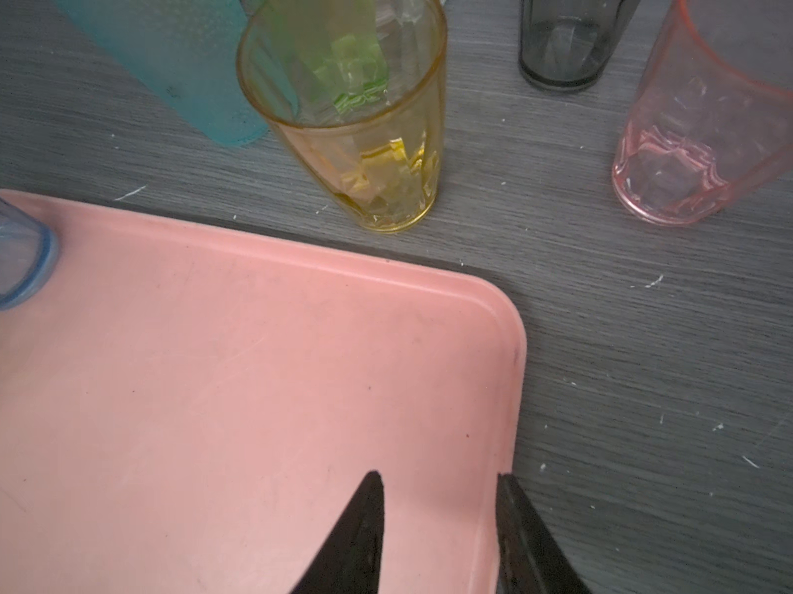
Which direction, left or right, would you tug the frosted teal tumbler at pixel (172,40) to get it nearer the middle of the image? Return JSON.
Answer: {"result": "right"}
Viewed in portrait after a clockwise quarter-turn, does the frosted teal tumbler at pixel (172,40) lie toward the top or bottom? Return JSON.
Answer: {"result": "top"}
